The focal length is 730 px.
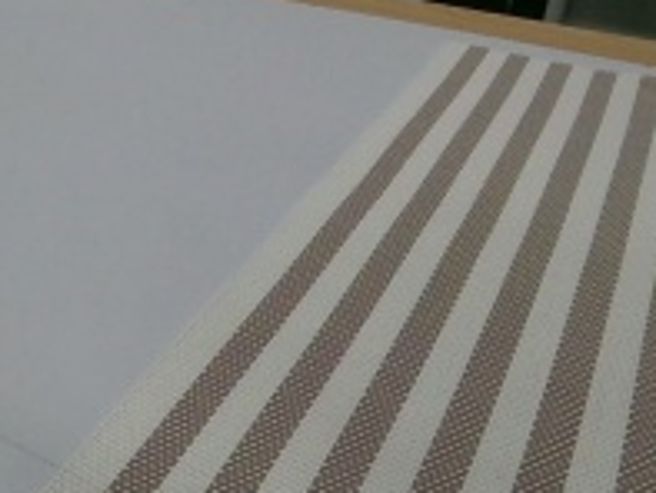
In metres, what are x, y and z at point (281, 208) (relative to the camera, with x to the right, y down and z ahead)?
(-0.019, -0.015, 0.285)

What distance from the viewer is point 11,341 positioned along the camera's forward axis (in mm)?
222

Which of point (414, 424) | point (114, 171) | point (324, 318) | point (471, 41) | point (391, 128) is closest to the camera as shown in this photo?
point (414, 424)

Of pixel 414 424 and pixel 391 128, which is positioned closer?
pixel 414 424

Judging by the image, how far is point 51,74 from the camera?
1.221ft

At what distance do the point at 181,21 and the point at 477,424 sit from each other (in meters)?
0.33

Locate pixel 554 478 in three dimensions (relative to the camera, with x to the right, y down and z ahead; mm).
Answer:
(57, 59, 193)

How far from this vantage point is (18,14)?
0.44 m

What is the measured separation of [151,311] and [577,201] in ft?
0.56

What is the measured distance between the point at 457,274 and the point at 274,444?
94 millimetres

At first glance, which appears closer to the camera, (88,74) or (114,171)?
(114,171)

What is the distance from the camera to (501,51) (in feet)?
1.34

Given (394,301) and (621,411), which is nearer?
(621,411)

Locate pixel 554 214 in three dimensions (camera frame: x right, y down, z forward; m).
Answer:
(0.086, -0.012, 0.286)

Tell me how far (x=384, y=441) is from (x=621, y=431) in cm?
6.5

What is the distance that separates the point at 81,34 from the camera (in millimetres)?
416

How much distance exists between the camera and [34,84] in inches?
14.26

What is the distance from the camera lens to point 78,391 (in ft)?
0.68

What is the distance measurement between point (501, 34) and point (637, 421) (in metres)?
0.32

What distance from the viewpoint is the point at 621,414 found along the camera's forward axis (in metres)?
0.21

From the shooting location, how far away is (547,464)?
196 mm

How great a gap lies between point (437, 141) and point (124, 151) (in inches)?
5.51

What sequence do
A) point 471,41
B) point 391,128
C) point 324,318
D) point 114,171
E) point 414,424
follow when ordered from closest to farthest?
point 414,424 < point 324,318 < point 114,171 < point 391,128 < point 471,41
